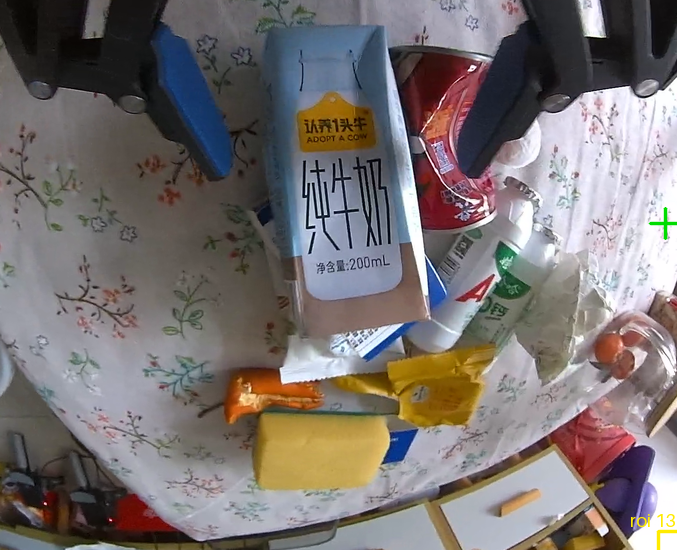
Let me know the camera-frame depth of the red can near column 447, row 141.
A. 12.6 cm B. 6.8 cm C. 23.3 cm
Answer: A.
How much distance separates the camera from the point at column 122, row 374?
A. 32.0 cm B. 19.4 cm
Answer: B.
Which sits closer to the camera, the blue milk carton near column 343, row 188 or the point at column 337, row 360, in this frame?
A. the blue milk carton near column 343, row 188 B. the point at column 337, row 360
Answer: A.
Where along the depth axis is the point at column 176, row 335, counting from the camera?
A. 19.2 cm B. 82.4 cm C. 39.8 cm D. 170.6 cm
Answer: A.
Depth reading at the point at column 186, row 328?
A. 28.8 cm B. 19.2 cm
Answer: B.
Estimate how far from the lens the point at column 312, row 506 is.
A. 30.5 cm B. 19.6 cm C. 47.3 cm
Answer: A.
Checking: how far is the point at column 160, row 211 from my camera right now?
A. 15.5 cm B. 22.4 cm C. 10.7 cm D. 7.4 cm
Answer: A.
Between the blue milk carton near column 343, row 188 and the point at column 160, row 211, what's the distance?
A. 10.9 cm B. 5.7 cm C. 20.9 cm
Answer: A.
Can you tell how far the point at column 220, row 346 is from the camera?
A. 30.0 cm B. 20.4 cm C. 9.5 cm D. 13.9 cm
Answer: B.
